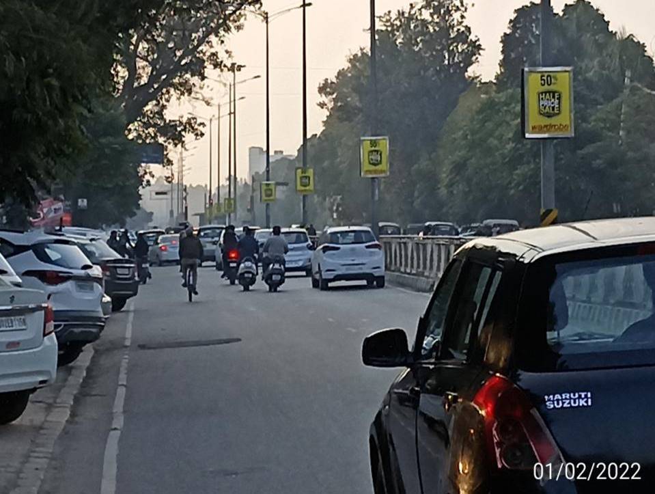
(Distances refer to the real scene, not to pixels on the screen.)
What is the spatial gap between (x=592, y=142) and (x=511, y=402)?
6039 cm

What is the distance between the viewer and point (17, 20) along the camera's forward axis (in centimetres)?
1297

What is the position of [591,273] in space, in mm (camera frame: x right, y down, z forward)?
(873, 88, 4359)

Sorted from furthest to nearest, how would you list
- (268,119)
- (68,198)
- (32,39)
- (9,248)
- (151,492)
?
(268,119) → (68,198) → (9,248) → (32,39) → (151,492)

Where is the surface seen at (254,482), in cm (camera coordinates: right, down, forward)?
(-53, 170, 950)

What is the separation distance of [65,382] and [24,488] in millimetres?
6417

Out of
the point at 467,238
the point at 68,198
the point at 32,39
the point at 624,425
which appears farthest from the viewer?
the point at 68,198

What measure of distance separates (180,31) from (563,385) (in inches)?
1716

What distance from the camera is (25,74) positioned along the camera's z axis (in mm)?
13242

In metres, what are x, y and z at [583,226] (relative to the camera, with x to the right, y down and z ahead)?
(1.00, -0.08, 5.15)

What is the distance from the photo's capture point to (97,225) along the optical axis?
70.1 metres

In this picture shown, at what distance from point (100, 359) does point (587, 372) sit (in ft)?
51.5

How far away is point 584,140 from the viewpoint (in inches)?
2495

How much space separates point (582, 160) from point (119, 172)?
22537mm

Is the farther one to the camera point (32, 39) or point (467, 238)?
point (467, 238)

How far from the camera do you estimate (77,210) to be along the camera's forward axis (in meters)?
60.5

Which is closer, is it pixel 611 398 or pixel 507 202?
pixel 611 398

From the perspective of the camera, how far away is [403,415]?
18.4 ft

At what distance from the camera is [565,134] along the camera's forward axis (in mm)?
20328

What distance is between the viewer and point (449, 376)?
192 inches

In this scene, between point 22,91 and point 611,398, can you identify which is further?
point 22,91

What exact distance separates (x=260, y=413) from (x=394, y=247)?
91.8 feet

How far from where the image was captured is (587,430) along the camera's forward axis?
401 cm
